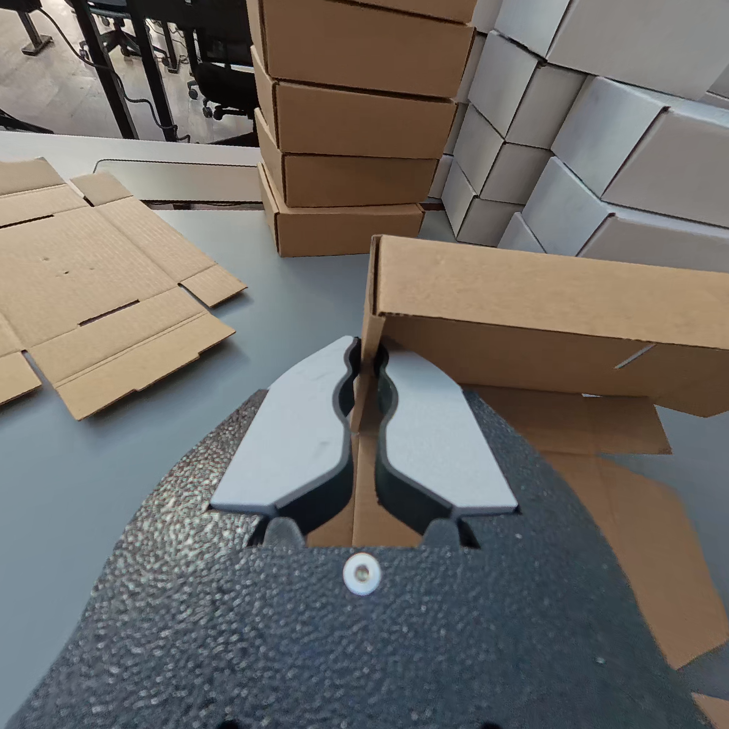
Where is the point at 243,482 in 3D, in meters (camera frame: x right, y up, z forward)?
(-0.027, -0.026, 0.067)

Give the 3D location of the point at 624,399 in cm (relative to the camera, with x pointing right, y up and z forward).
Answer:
(16.5, -2.2, 19.4)

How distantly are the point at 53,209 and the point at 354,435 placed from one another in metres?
0.353

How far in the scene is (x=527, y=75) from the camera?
0.819 ft

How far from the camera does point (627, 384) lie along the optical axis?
181 mm

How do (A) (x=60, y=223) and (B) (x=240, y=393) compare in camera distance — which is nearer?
(B) (x=240, y=393)

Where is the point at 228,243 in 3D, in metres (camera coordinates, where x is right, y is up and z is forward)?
(-0.134, 0.119, 0.301)

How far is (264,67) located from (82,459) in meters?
0.280

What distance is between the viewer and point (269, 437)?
0.078m

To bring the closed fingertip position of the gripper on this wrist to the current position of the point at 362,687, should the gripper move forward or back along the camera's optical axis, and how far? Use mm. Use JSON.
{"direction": "back", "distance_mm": 105}

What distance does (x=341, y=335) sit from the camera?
0.826ft

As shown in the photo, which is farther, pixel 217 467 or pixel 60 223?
pixel 60 223

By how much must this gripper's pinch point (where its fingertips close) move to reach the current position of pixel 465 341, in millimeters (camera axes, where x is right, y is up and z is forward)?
(49, 0, 4)

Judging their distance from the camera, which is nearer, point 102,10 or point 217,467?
point 217,467

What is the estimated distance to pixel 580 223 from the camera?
9.34 inches

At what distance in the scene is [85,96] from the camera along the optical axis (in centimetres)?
219.1

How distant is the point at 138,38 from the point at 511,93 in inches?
70.27

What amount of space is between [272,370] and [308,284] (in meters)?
0.101

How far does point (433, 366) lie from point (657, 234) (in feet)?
0.792

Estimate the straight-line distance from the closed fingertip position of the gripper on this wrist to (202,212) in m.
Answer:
0.293

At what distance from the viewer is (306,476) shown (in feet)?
0.225

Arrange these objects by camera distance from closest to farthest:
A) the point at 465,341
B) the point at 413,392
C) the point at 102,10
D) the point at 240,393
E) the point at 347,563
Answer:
the point at 347,563, the point at 413,392, the point at 465,341, the point at 240,393, the point at 102,10

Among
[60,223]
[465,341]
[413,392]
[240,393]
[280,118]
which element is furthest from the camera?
[60,223]

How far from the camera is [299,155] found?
0.250 meters

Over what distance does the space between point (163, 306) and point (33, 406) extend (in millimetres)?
98

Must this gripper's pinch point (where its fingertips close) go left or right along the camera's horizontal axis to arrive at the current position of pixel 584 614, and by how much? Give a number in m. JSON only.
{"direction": "right", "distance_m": 0.034}

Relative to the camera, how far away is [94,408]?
17.4 centimetres
